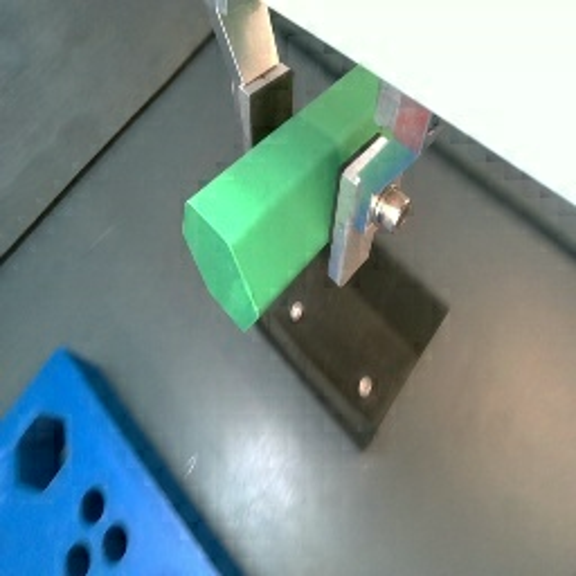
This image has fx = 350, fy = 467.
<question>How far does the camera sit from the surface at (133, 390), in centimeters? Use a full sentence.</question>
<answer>The camera depth at the surface at (133, 390) is 32 centimeters.</answer>
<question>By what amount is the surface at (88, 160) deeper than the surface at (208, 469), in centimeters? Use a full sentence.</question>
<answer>The range offset of the surface at (88, 160) beyond the surface at (208, 469) is 10 centimeters.</answer>
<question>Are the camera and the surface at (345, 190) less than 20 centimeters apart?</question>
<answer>yes</answer>
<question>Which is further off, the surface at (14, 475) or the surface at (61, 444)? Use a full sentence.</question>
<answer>When the surface at (14, 475) and the surface at (61, 444) are compared by camera distance, the farther is the surface at (61, 444).</answer>
